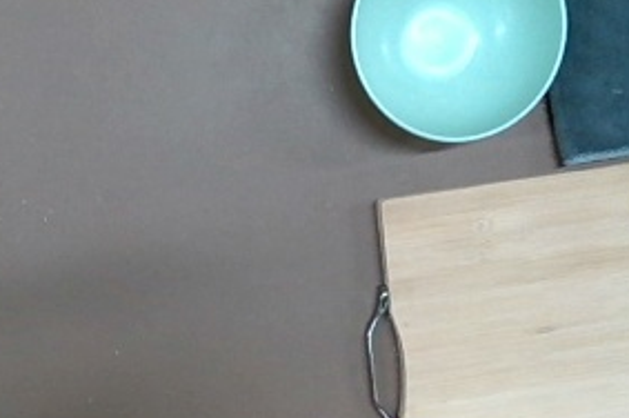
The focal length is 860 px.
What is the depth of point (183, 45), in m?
0.571
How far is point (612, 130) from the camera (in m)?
0.585
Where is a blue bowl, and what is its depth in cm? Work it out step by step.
Position in the image: (461, 5)
Opposite edges: (352, 28), (565, 28)
Span in the image = 565 - 352 = 213 px
Real span ~ 13.1 cm
Depth = focal length * real span / span in the image = 860 * 13.1 / 213 = 52.9 cm
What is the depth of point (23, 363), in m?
0.607
